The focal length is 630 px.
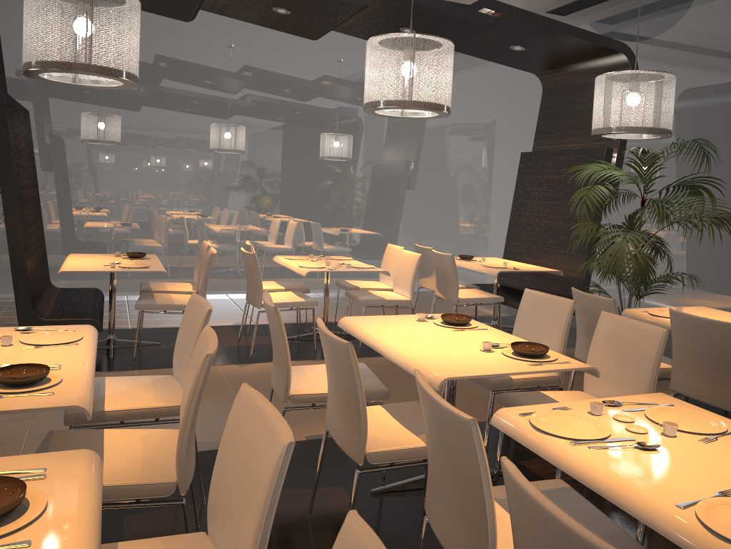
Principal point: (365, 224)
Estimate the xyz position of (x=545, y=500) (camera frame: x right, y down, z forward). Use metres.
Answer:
(0.33, 0.51, 1.18)

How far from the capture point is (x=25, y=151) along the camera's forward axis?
502 cm

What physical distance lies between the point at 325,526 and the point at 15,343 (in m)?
1.49

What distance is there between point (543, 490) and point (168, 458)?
1.27 m

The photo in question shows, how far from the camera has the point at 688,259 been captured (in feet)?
22.7

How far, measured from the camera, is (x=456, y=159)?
902 centimetres

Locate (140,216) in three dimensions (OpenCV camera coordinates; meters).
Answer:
(-2.66, -0.09, 7.48)

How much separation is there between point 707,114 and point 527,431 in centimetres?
605

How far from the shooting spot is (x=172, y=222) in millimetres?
7616

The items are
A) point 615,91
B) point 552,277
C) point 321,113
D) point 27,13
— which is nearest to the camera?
point 27,13

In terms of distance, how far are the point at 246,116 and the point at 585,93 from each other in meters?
4.00

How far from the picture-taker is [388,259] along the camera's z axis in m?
6.63

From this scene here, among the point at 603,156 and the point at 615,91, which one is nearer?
the point at 615,91

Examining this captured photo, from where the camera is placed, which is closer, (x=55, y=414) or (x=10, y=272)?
(x=55, y=414)

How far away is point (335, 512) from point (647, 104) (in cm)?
393

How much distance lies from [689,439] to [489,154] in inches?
297

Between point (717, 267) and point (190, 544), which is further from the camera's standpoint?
point (717, 267)

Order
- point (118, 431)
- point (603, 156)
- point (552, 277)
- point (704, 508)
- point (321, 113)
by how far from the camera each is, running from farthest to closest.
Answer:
1. point (321, 113)
2. point (552, 277)
3. point (603, 156)
4. point (118, 431)
5. point (704, 508)

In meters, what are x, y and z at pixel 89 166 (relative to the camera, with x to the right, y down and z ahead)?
(-3.16, -0.66, 7.23)

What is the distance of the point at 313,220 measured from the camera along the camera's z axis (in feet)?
27.2

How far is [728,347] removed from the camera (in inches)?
123

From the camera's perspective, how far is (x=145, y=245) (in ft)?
24.7

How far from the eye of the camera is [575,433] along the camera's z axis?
1.90 m
